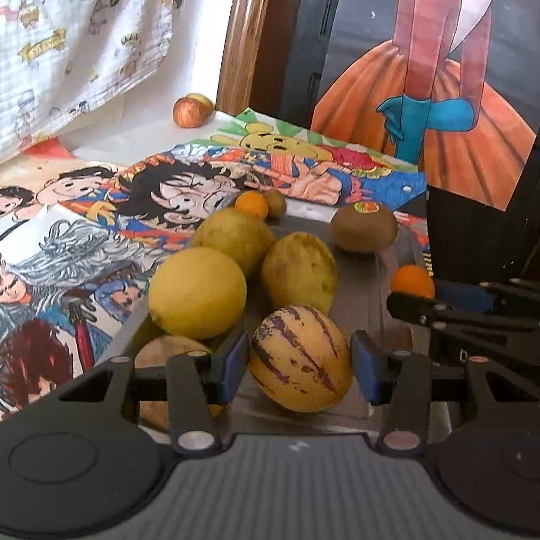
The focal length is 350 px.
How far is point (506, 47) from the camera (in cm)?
64.5
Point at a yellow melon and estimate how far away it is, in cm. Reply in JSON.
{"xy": [300, 361], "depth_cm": 13.5}
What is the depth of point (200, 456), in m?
0.05
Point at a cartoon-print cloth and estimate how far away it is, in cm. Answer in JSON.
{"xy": [97, 9], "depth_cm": 32.9}
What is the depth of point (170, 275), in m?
0.18
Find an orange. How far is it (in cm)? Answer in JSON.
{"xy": [413, 280], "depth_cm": 22.8}
